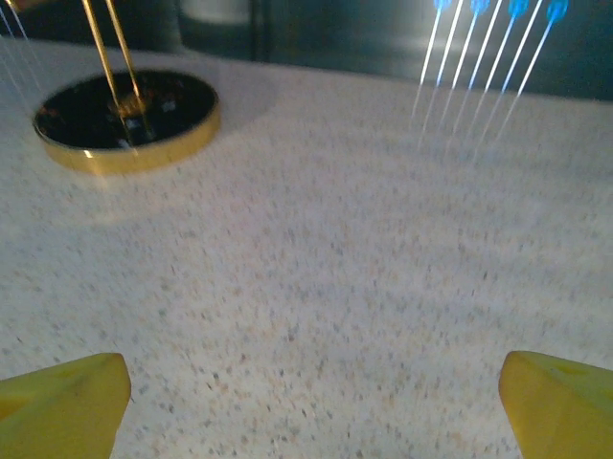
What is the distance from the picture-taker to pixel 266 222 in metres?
0.264

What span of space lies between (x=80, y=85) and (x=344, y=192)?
27.4 centimetres

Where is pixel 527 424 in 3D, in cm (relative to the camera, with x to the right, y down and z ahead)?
(4.9, 4.3, 8.3)

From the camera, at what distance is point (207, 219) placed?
10.40 inches

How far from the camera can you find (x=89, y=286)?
221 millimetres

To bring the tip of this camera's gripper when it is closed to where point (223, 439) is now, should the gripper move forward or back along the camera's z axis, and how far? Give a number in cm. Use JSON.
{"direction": "forward", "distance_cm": 7.5}

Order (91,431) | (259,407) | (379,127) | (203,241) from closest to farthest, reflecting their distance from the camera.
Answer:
(91,431) < (259,407) < (203,241) < (379,127)

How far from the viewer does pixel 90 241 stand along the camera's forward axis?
246mm

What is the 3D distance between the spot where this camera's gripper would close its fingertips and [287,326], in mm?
118

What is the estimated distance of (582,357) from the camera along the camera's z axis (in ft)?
0.664

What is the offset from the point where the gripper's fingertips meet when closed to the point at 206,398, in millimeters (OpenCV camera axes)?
(-50, 45, 87)

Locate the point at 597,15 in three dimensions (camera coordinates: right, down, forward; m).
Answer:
(0.281, -0.212, 0.362)

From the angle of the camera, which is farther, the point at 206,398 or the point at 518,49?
the point at 518,49

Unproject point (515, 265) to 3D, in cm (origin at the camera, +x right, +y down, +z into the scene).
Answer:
(13.7, 2.1, 24.5)

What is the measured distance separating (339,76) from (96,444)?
1.416 feet

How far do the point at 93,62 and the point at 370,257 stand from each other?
412 mm

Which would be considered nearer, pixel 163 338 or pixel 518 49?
pixel 163 338

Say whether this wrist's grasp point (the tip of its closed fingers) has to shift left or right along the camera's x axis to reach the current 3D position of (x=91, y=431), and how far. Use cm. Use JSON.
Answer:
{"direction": "left", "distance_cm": 4.8}

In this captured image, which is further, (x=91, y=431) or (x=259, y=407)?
(x=259, y=407)

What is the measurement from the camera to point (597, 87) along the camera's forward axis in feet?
1.335

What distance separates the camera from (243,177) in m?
0.299

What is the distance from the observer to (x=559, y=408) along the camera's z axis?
0.238 feet

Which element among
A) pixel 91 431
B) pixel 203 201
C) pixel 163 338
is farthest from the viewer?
pixel 203 201

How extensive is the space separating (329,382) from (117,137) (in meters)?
0.247

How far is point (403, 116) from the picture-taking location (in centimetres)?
37.6

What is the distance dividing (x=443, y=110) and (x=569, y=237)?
0.186m

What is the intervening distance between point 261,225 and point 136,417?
0.449 ft
